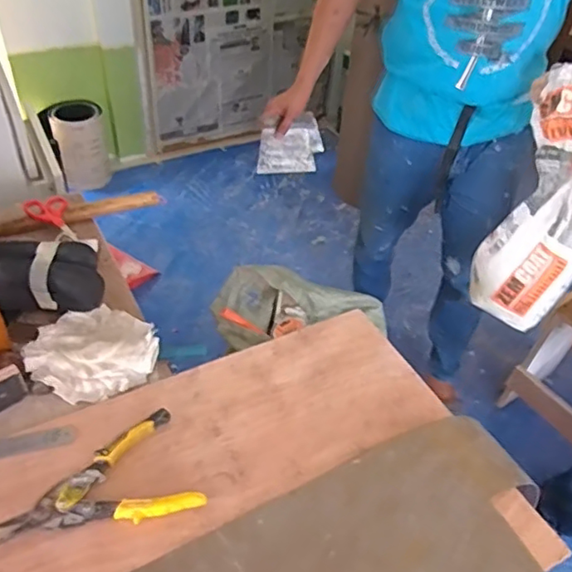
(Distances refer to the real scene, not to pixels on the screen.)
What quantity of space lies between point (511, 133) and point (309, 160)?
0.450 meters

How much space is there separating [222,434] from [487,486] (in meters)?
0.353

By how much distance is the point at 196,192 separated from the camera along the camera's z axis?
2467mm

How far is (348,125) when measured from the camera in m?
2.298

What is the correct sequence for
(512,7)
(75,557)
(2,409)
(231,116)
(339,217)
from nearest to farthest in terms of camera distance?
1. (75,557)
2. (2,409)
3. (512,7)
4. (339,217)
5. (231,116)

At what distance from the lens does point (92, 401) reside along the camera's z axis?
82.4 centimetres

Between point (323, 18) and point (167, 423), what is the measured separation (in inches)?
36.01

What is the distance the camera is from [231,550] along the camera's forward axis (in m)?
0.673

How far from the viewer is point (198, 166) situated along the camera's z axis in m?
2.626

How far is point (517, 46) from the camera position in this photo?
1093mm

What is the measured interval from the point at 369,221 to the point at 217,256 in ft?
2.717

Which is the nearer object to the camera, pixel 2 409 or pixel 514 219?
pixel 2 409

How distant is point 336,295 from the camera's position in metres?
1.263

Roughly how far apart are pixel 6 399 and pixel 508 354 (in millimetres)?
1470

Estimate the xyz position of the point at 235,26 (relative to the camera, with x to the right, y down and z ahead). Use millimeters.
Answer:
(-212, -1084, 2443)

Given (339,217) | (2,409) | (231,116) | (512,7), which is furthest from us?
(231,116)

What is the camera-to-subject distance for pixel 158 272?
6.973ft

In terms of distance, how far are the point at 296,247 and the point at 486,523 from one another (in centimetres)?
164.9

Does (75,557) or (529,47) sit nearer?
(75,557)

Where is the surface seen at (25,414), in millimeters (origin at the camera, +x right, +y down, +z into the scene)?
(-356, 176, 804)

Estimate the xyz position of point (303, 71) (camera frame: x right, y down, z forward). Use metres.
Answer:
(0.039, -0.483, 1.315)

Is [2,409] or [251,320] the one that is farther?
[251,320]

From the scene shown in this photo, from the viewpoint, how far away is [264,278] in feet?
4.049
